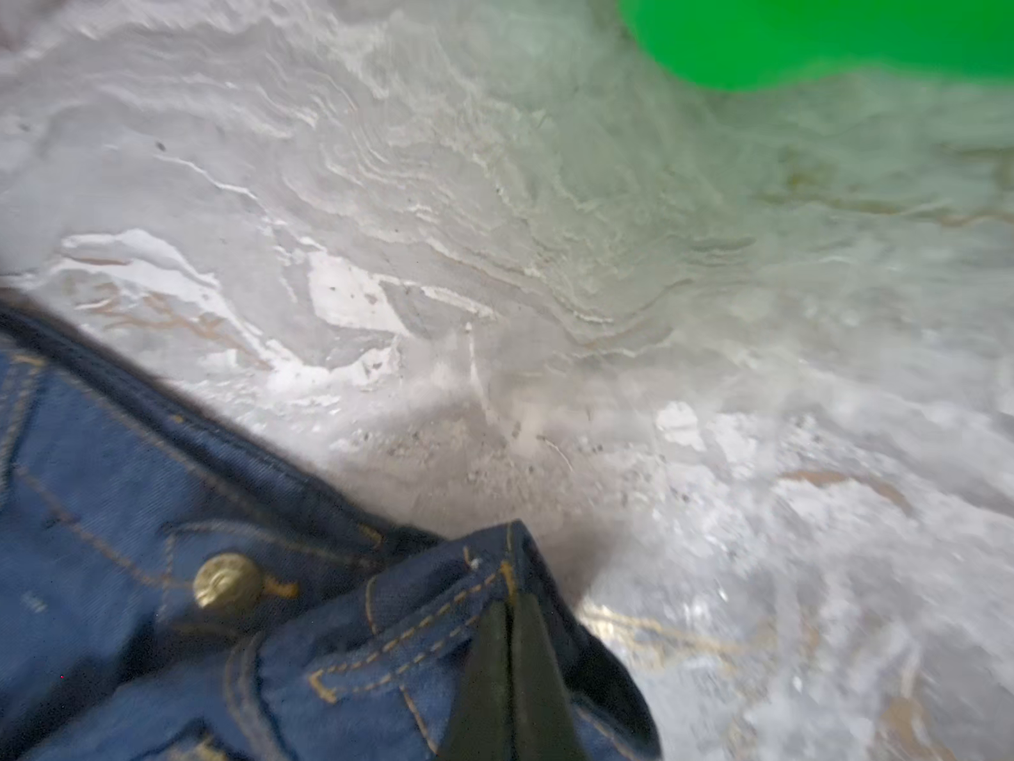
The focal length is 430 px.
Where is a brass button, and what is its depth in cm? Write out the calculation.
Position in the image: (226, 585)
Endpoints: (195, 576), (263, 588)
Apparent size = sqrt((263 - 195)^2 + (588 - 576)^2) = 69 px
True size: about 2.2 cm
Distance = focal length * true size / apparent size = 430 * 2.2 / 69 = 13.7 cm
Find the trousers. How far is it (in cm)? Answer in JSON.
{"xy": [171, 610], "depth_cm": 14.2}
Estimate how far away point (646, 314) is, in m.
0.128
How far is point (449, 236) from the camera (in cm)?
13.1
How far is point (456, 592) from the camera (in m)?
0.095
